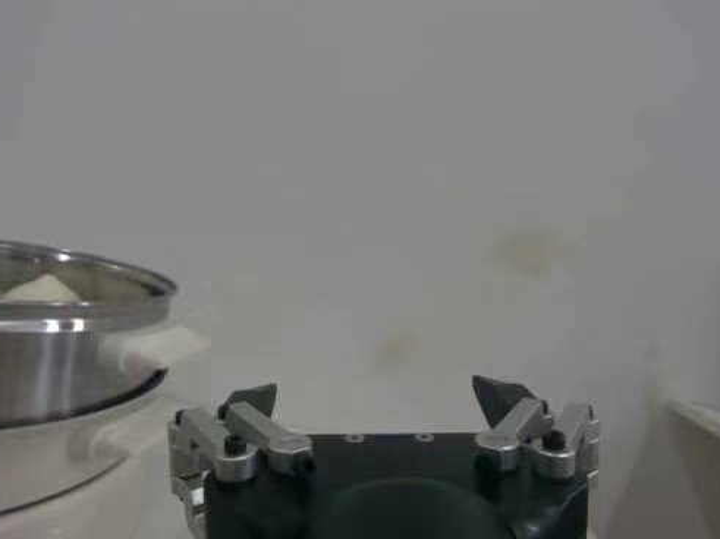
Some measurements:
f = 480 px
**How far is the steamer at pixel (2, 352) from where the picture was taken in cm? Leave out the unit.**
26.7

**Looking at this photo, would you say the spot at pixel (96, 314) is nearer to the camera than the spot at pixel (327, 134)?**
Yes

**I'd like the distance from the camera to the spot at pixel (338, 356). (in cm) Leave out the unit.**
71.2

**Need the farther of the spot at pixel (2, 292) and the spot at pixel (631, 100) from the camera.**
spot at pixel (631, 100)

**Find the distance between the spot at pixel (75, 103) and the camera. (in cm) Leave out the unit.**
70.8

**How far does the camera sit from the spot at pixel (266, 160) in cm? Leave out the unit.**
70.6

